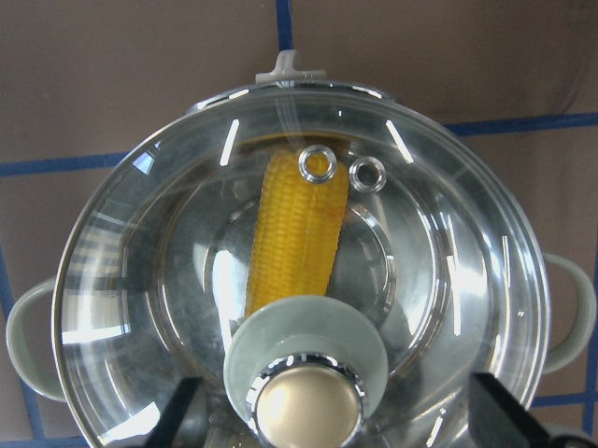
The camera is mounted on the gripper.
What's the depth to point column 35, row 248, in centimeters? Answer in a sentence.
The camera is 33.5 cm from point column 35, row 248.
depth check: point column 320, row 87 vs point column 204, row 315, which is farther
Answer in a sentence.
Point column 204, row 315 is further.
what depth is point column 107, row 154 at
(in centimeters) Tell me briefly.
Maybe 32.0 cm.
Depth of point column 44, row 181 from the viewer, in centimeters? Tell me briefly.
Around 32.4 cm.
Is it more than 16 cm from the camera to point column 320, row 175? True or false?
true
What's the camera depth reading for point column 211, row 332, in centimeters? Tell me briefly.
Around 29.1 cm.
